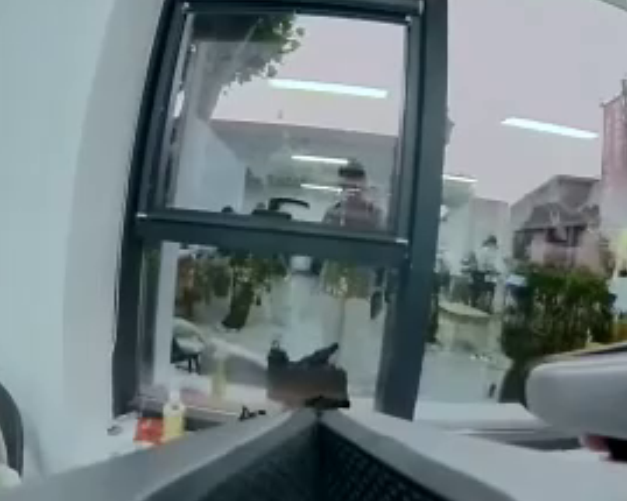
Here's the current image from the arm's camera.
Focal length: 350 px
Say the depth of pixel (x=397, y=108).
Roughly 1068mm.
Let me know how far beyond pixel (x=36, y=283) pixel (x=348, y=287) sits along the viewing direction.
375mm.
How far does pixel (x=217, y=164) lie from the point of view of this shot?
1096mm or so.
